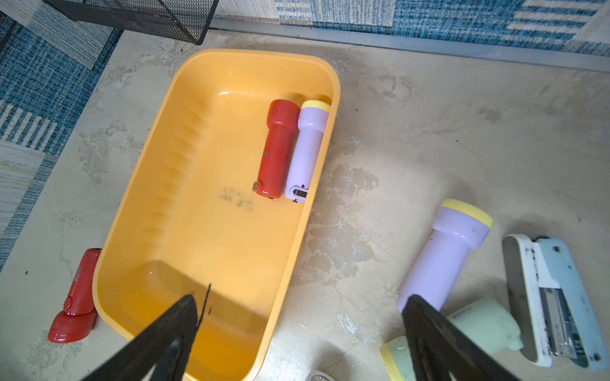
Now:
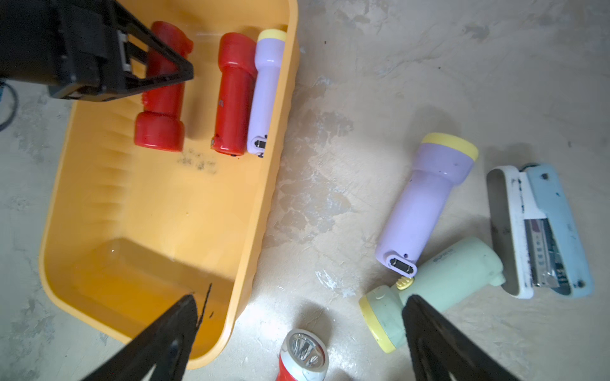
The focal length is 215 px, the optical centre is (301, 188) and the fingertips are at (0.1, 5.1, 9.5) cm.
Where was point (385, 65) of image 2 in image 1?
[408, 133]
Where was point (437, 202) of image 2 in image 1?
[455, 261]
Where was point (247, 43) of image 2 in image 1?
[293, 108]
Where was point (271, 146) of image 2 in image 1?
[310, 198]
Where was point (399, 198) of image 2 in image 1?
[420, 253]
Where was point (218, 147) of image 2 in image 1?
[260, 190]
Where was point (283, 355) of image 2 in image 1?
out of view
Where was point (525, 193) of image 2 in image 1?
[539, 263]
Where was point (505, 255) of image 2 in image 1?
[522, 320]
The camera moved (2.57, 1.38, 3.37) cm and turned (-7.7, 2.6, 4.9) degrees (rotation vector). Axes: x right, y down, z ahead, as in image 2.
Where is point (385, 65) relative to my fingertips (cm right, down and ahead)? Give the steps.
Match in image 1: (408, 133)
Lens distortion: small, but non-square pixels can throw off triangulation
Depth by eye ≈ 24.0 cm
Right of the camera ≈ 9.4 cm
Down from the camera ≈ -12.9 cm
From the fingertips = (right, down, depth) − fingertips = (9.4, -12.9, 24.0) − (0.1, 5.1, 9.5) = (9.3, -18.0, 14.5) cm
Between the fingers? no
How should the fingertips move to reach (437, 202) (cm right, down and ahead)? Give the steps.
Match in image 1: (455, 261)
Lens distortion: small, but non-square pixels can throw off triangulation
Depth by eye ≈ 18.8 cm
Right of the camera = (x − centre x) × depth / focal length = (437 − 301) × 18.8 / 215 = 11.9 cm
Down from the camera = (y − centre y) × depth / focal length = (202 − 188) × 18.8 / 215 = 1.2 cm
From the fingertips = (right, down, depth) − fingertips = (11.9, 1.2, 18.8) − (0.1, 5.1, 9.5) = (11.8, -3.9, 9.3) cm
Between the fingers? no
